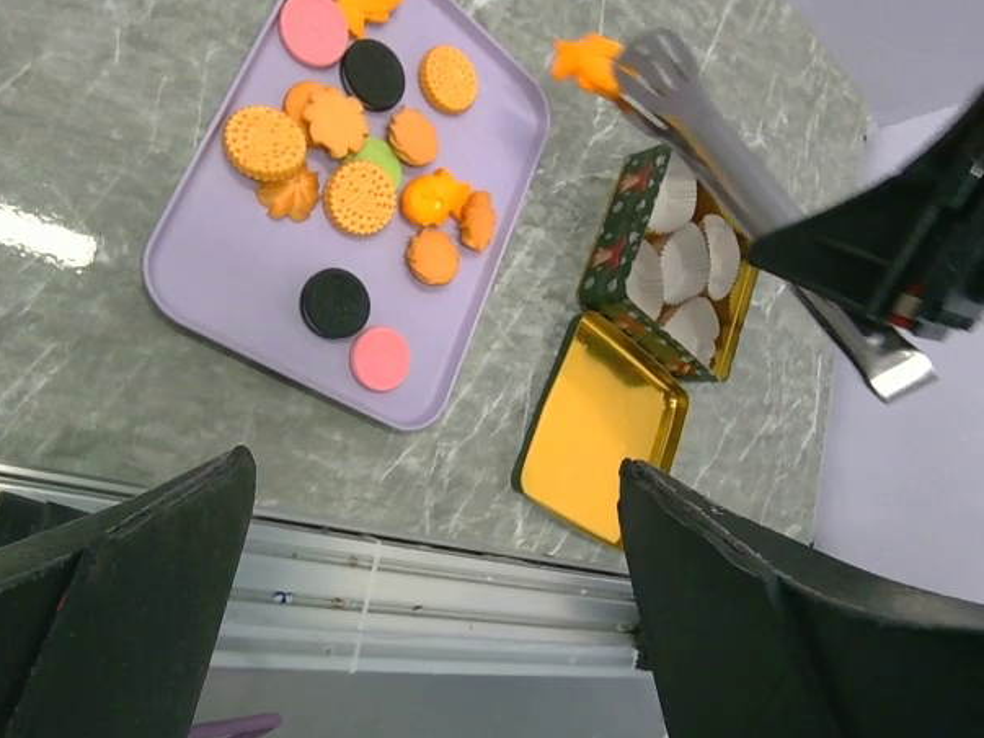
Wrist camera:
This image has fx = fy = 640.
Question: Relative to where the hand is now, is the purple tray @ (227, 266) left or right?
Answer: For the purple tray @ (227, 266), it's left.

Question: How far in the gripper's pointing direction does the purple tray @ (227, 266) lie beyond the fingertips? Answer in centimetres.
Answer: That'd be 22.3 cm.

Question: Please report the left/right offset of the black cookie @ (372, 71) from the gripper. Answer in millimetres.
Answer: About 57 mm left.

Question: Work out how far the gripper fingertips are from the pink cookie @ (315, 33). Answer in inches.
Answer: The pink cookie @ (315, 33) is 14.6 in away.

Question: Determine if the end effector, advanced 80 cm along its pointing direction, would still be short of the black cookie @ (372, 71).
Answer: Nope

